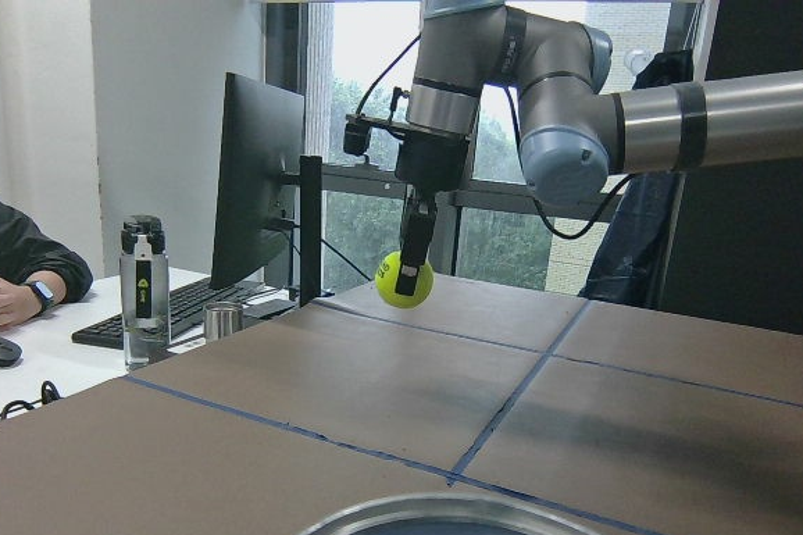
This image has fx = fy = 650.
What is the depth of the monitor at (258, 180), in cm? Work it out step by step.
Actual size ~ 31.3 cm
Edges: (251, 273), (266, 84)
Size in pixels = sqrt((266 - 251)**2 + (273 - 84)**2) = 190 px
Distance = focal length * actual size / size in pixels = 650 * 31.3 / 190 = 107.1 cm
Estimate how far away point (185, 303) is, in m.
1.313
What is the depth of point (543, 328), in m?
1.061
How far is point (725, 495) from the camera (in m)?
0.579
